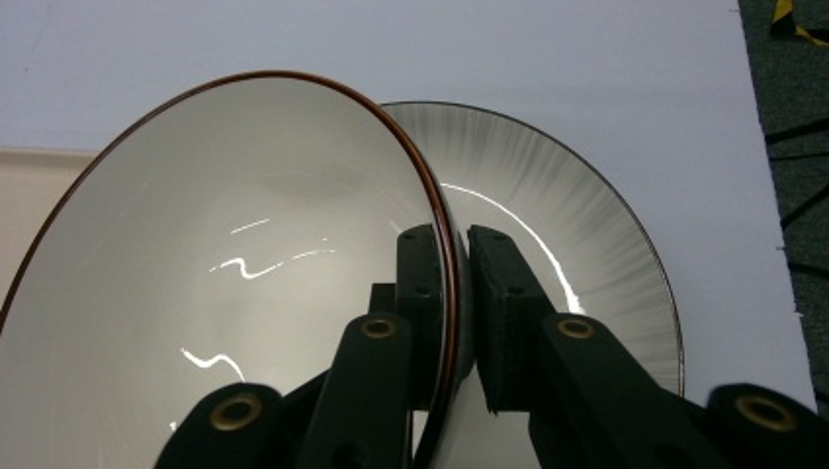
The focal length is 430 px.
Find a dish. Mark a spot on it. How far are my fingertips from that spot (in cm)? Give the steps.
Where the fingertips would meet: pixel (447, 258), depth ≈ 11.2 cm
Dish: pixel (575, 196), depth ≈ 15.3 cm
Ahead = object depth - fingertip depth = 15.3 - 11.2 = 4.1 cm
Right of the fingertips ≈ 5.0 cm
Down from the fingertips ≈ -2.0 cm
Distance = sqrt(ahead^2 + right^2 + down^2) = sqrt(4.1^2 + 5.0^2 + (-2.0)^2) = 6.8 cm
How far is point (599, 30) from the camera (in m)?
0.209
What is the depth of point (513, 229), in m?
0.170
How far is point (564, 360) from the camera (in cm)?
6.1
